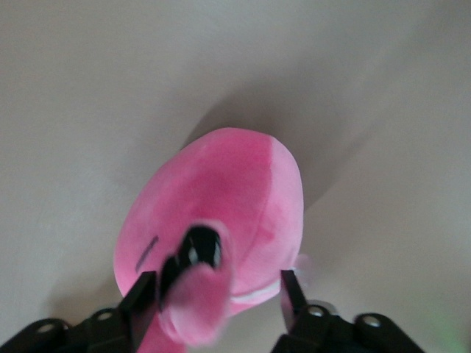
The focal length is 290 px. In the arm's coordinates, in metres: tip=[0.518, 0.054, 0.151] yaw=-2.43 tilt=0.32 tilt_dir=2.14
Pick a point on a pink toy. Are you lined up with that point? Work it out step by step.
Pink toy: at (213, 223)
Going straight down, the gripper lands at: (218, 281)
Gap right in the picture ≈ -0.003 m
Gap up in the picture ≈ 0.032 m
Picture right, in the arm's axes = (cos(yaw), sin(yaw)) = (cos(-2.43), sin(-2.43)) = (-0.757, -0.653)
Picture up, in the arm's axes = (-sin(yaw), cos(yaw)) = (0.653, -0.757)
Move = gap right * picture right + gap up * picture up = -0.003 * (-0.757, -0.653) + 0.032 * (0.653, -0.757) = (0.023, -0.022) m
Target = tip + move = (0.518, 0.054) + (0.023, -0.022) = (0.541, 0.032) m
Distance to move = sqrt(0.023^2 + (-0.022)^2) = 0.032 m
Lined up (within 0.02 m)? 0.032 >= 0.02, so no
